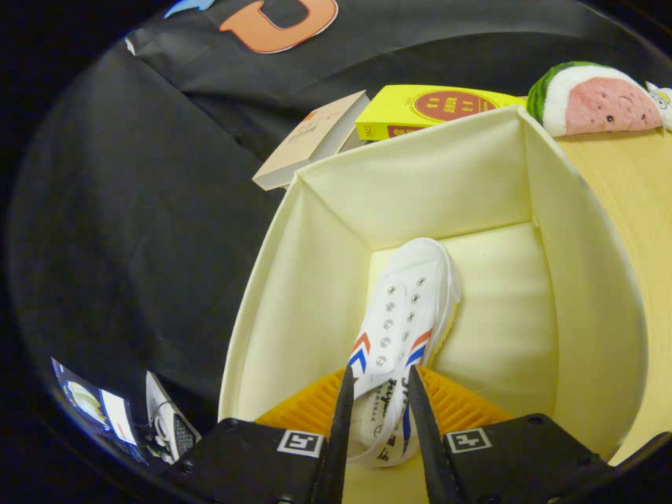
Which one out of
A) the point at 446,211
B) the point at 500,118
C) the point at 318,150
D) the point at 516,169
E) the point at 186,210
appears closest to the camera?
the point at 500,118

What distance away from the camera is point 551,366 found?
12.7 cm

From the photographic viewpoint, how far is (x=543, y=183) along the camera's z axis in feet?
0.400

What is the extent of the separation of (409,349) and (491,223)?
6.35 inches

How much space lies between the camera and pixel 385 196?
0.203 m

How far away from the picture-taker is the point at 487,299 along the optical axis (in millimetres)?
194

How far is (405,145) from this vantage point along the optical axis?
0.155 metres

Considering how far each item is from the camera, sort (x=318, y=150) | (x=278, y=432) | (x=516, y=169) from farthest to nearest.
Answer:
1. (x=318, y=150)
2. (x=516, y=169)
3. (x=278, y=432)

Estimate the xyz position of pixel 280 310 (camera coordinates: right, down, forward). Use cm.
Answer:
(-3.7, 4.4, 16.0)

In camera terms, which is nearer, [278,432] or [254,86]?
[278,432]

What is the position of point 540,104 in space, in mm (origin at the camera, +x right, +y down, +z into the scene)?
(281, -261, 213)

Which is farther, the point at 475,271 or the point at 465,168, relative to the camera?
the point at 475,271

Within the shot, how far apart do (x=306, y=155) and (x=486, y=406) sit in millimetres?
378

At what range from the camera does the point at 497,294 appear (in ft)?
0.627

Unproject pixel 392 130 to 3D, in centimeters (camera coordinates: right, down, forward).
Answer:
(7.2, -19.8, 31.5)

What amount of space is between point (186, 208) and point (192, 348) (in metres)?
0.526

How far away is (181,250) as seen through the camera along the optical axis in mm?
690

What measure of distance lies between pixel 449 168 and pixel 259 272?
15.6 centimetres

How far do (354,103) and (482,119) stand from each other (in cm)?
37.2

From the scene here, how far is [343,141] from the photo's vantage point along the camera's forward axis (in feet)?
1.207

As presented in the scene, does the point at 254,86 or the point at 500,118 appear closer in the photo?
the point at 500,118

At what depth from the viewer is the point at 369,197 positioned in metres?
0.208

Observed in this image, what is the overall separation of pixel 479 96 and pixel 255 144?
70.4 cm
